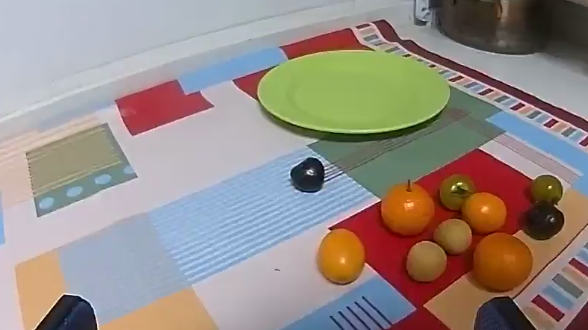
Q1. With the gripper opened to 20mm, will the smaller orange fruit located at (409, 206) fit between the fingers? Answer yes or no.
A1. no

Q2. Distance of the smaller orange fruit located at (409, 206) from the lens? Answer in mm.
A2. About 324mm.

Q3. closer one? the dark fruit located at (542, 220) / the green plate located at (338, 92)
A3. The dark fruit is nearer the lens.

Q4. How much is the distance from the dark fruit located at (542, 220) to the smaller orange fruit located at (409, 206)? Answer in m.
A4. About 0.107m apart.

